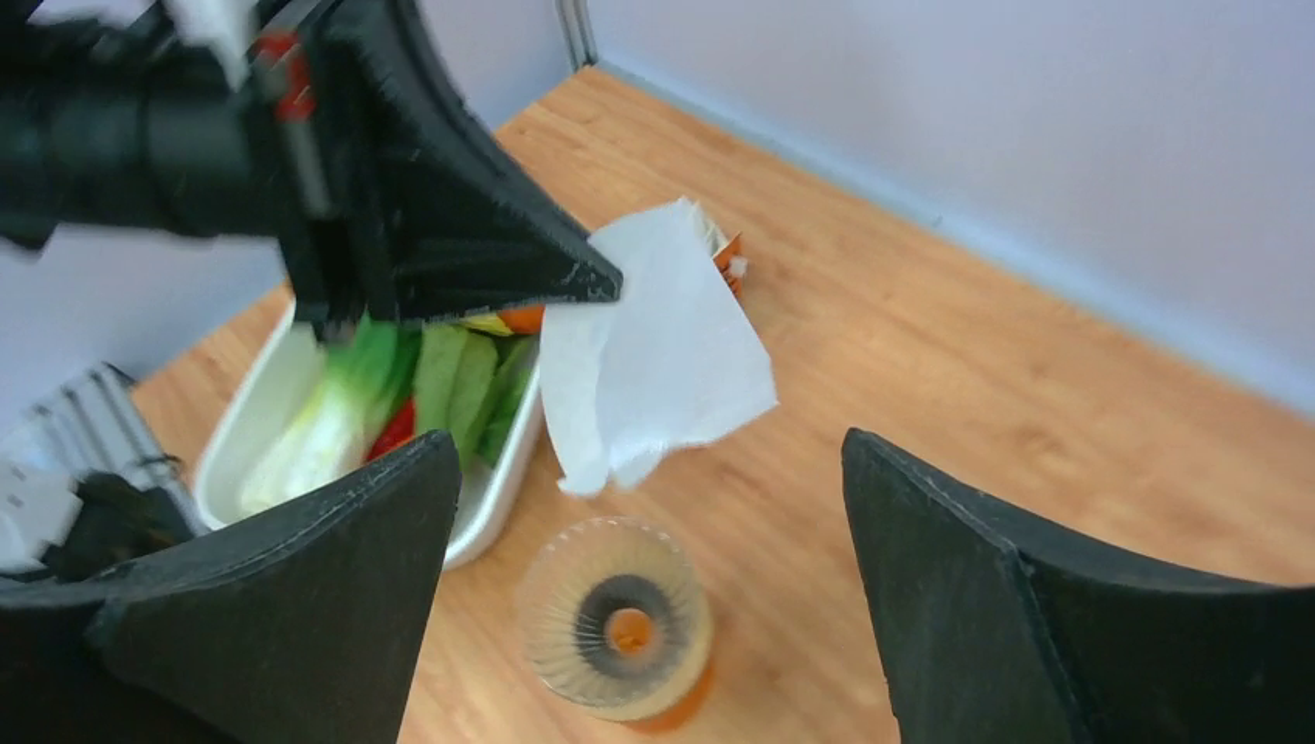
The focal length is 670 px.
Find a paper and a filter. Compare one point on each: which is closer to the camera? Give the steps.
Paper: pixel (655, 363), depth ≈ 22.9 cm
Filter: pixel (614, 600), depth ≈ 40.2 cm
Depths: 22.9 < 40.2
Answer: paper
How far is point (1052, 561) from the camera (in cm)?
7.5
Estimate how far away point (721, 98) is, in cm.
83.8
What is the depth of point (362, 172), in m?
0.185
